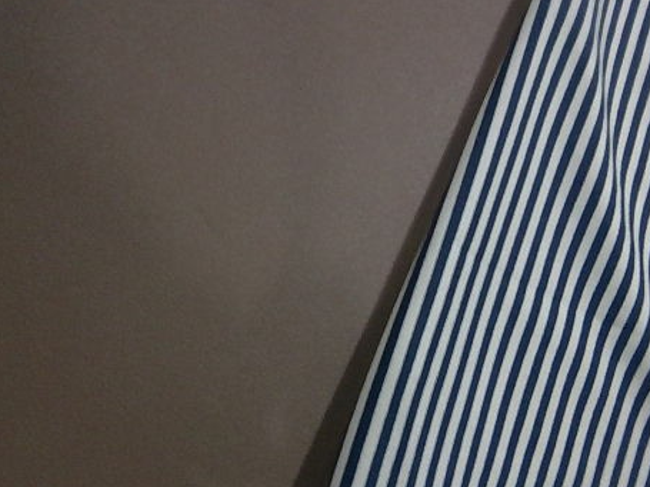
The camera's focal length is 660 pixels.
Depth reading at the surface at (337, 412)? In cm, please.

Around 18.2 cm.

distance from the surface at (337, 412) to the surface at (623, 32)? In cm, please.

Around 15.9 cm.

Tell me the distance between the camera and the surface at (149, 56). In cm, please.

Around 18.0 cm.

